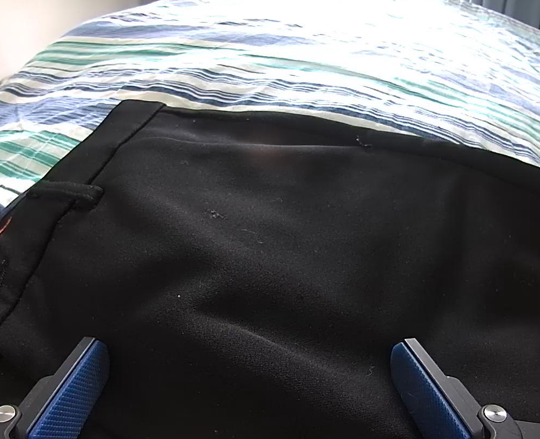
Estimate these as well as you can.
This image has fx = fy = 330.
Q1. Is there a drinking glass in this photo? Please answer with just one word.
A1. No

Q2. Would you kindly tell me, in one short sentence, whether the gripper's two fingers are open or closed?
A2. The gripper's fingers are open, with a wide gap between them.

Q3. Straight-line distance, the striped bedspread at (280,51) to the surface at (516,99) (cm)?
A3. 26.0

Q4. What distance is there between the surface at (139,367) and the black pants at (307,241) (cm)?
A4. 7.9

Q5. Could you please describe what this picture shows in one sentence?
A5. A piece of black clothing or fabric lies on a bedspread with blue, green and white stripes, with two blue-padded gripper fingers at the bottom of the view.

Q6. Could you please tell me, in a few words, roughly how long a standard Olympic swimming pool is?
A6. 50 metres long

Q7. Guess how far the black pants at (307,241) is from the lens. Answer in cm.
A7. 13.3

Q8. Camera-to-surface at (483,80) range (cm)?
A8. 30.2

